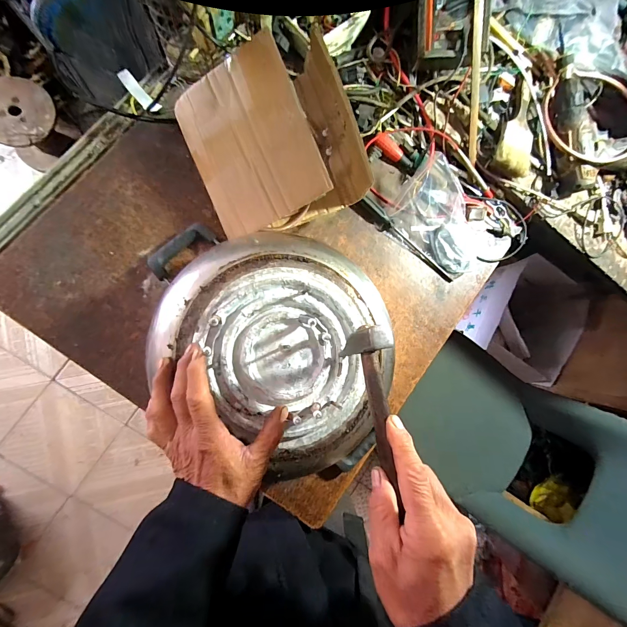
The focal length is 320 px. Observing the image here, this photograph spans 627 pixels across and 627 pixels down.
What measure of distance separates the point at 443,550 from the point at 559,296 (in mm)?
1405

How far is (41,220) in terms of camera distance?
1.465 ft

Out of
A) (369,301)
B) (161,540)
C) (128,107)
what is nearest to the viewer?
(161,540)

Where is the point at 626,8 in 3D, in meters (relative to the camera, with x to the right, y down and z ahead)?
(0.600, -0.587, 0.607)

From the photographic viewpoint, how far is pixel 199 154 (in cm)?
45.0

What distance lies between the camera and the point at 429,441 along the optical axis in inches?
38.60

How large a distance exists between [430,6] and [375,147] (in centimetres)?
20.7

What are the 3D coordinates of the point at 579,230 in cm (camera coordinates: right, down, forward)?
(49.0, -15.3, 58.1)

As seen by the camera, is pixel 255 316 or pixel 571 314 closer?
pixel 255 316

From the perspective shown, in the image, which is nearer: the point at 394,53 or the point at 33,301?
the point at 33,301

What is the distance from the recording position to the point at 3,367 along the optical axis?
1.104 meters

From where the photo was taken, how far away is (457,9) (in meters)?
0.480

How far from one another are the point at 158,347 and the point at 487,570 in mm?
1496

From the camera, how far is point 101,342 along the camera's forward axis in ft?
1.479

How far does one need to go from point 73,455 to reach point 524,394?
5.093 feet

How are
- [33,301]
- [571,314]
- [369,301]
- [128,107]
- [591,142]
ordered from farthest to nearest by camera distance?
1. [571,314]
2. [591,142]
3. [128,107]
4. [33,301]
5. [369,301]

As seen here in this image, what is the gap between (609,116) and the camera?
1.952ft

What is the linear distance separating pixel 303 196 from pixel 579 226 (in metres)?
0.531

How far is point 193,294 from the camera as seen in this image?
0.353 metres

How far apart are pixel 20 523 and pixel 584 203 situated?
1.853 m

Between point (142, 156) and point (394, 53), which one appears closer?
point (142, 156)

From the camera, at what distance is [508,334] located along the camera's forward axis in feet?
4.116

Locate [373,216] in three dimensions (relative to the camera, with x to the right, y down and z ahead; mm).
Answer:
(101, -164, 534)
